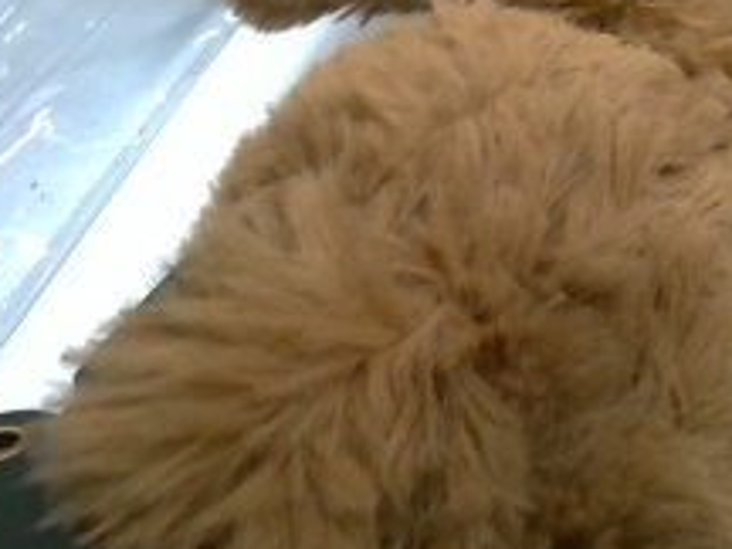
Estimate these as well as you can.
Q1. distance camera point (577, 432)
A1. 65 millimetres

Q2. What's the length of the vector from point (462, 540) to point (18, 337)?
A2. 206 millimetres

Q3. depth from camera for point (543, 482)
A3. 64 millimetres

Q4. Estimate how far from the lens point (18, 337) is.
A4. 235 millimetres

Q5. what depth is point (259, 391) at
A5. 62 millimetres

Q6. distance from camera to point (235, 388)?
A6. 63 millimetres

